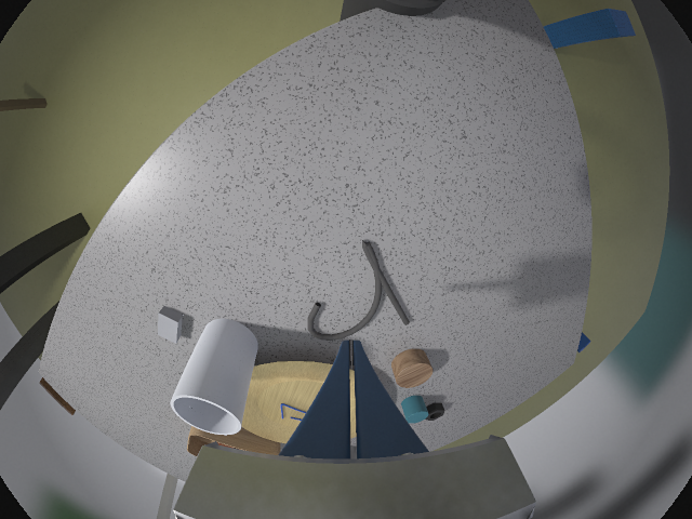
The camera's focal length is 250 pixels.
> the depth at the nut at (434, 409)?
35.2cm.
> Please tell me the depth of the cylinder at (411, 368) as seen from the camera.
27.3cm.
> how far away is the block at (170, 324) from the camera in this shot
23.2cm.
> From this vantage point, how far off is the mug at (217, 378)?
18.2cm.
